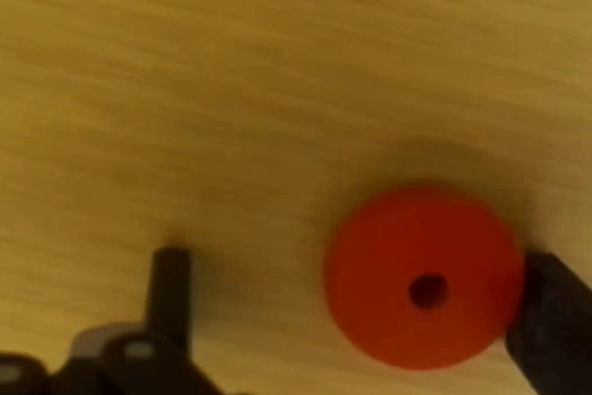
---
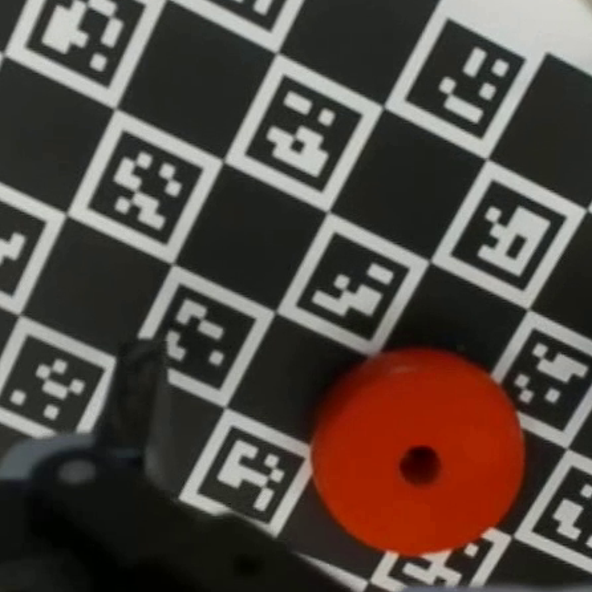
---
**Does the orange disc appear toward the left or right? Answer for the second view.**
right

